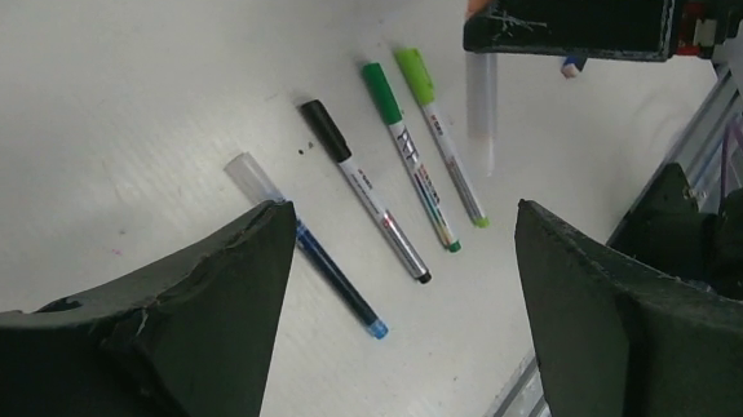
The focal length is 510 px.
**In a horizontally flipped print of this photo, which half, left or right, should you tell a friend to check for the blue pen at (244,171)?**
right

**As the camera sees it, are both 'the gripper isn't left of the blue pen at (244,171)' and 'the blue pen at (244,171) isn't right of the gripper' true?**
yes

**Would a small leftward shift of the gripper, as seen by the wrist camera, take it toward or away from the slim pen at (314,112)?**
toward

